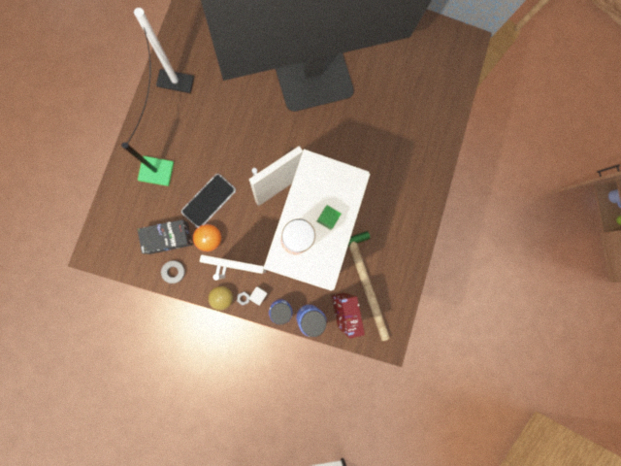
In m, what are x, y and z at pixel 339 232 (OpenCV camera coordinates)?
(0.064, -0.001, 0.846)

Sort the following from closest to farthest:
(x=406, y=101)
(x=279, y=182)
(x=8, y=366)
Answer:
(x=279, y=182)
(x=406, y=101)
(x=8, y=366)

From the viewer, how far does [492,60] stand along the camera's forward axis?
171.2cm

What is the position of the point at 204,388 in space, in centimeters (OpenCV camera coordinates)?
(-53.4, 78.3, 189.5)

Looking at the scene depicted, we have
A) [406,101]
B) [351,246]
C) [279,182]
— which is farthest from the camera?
[406,101]

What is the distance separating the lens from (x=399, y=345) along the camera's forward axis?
1.123 meters

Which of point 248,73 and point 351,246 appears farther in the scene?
point 351,246

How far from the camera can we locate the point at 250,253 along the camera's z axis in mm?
1109

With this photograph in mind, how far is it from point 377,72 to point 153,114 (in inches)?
27.73

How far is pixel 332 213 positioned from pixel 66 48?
2022 millimetres

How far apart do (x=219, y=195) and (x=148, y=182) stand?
20.4 cm

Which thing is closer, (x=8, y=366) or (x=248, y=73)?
(x=248, y=73)

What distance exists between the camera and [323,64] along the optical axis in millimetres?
1113

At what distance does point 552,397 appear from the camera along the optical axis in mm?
2056

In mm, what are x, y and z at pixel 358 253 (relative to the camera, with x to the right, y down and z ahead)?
(142, 62, 1113)

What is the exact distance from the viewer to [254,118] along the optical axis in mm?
1150

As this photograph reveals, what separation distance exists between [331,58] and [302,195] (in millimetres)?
577

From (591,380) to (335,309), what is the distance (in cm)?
188.2

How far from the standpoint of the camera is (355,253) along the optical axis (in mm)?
1112

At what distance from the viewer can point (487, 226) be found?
6.949 feet

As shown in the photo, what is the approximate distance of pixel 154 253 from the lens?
1.084m

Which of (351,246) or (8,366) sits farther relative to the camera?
(8,366)

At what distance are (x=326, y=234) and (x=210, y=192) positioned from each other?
44.1 cm
